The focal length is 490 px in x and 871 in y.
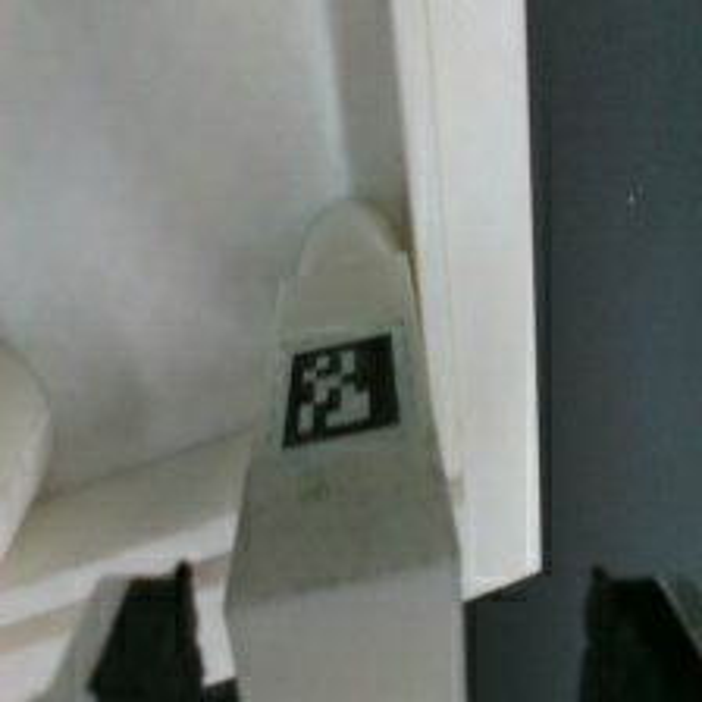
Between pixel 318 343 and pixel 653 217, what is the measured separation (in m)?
0.110

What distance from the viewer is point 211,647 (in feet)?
0.485

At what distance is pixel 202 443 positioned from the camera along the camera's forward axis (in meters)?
0.162

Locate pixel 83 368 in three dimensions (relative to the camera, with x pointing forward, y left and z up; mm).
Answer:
(155, 85, -4)

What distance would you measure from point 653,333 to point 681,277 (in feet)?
0.041

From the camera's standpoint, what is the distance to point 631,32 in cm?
13.5

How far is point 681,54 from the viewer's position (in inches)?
5.40

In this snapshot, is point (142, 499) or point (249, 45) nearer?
point (249, 45)

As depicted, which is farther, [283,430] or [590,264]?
[590,264]

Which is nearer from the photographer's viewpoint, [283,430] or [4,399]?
[283,430]

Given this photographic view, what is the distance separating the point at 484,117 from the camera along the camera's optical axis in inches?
4.42

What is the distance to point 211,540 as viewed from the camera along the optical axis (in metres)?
0.145

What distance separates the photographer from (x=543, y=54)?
0.448 feet

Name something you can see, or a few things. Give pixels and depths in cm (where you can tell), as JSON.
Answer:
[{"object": "tagged leg block", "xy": [346, 424], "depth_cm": 8.2}, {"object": "black-and-white tag", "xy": [343, 393], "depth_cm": 8.7}, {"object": "white leg block", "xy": [340, 471]}, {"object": "white slab", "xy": [189, 220], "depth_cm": 14.5}]

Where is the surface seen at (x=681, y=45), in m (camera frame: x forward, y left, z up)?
(0.136, -0.090, 0.047)

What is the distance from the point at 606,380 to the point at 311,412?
117mm

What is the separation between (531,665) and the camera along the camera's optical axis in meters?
0.192

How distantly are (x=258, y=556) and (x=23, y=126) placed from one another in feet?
0.380
